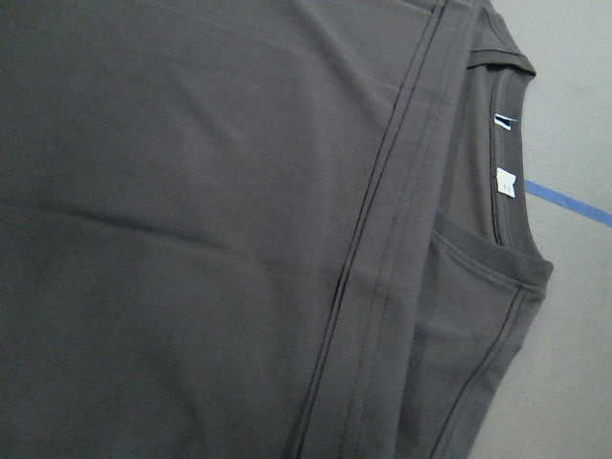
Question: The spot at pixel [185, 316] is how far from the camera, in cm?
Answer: It's 19.0 centimeters away.

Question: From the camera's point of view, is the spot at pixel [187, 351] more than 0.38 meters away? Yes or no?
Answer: No.

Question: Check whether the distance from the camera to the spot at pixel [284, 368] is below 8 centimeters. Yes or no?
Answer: No.

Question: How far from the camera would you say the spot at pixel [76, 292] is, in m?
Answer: The camera is 0.183 meters from the spot at pixel [76, 292].

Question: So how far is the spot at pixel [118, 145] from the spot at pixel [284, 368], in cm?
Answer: My estimate is 13.6 centimeters.

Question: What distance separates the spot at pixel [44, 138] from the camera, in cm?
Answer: 21.2 centimeters from the camera.

